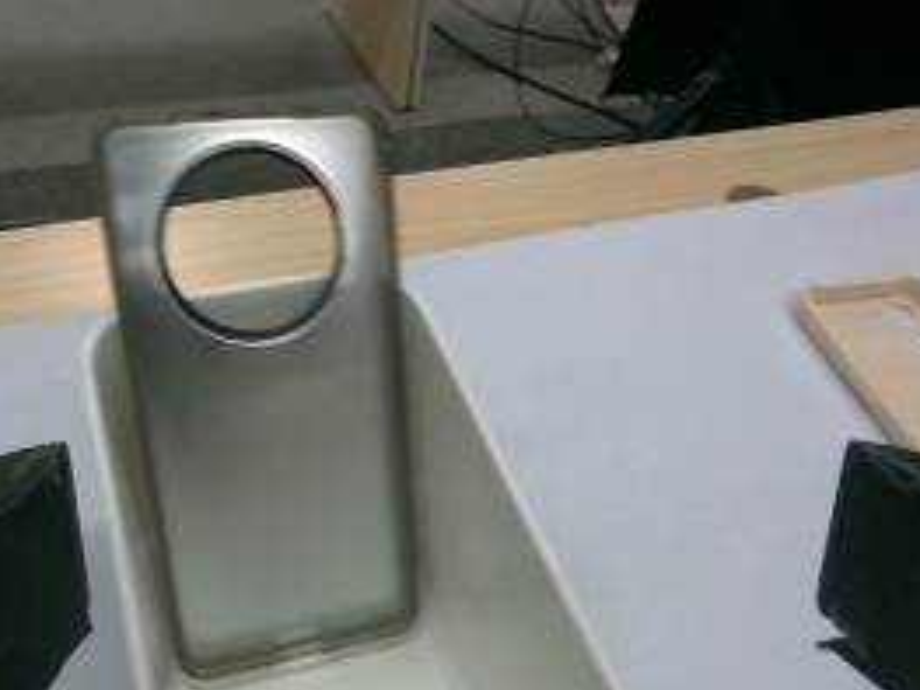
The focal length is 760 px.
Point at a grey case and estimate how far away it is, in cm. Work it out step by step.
Position in the image: (274, 467)
Edges: (239, 122), (296, 655)
Size in the image = √((296 − 239)² + (655 − 122)²) = 536 px
True size ≈ 16.5 cm
Distance = focal length × true size / size in the image = 760 × 16.5 / 536 = 23.4 cm
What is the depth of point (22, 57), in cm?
180.8
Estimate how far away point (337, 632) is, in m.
0.253
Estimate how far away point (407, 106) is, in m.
1.767
